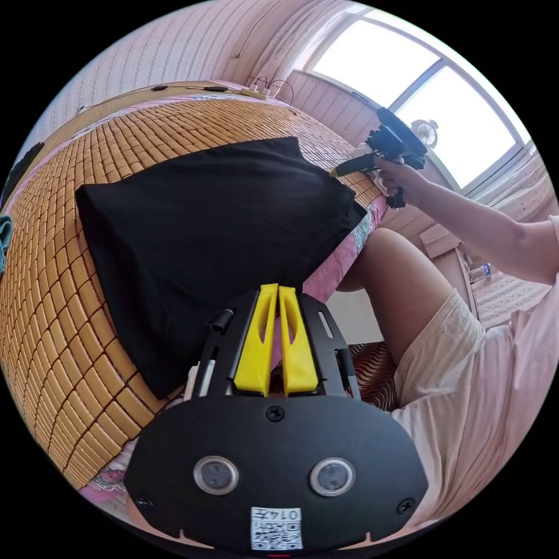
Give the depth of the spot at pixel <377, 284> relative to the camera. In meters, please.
It's about 0.391 meters away.
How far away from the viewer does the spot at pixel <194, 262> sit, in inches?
The depth is 7.3 inches.
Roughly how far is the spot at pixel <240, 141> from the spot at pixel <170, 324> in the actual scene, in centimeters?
47.3 centimeters or so.
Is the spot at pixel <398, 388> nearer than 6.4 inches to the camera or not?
no
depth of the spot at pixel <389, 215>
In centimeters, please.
Looks like 142.6 centimeters.
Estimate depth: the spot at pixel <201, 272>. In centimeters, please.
Roughly 18.6 centimeters from the viewpoint.
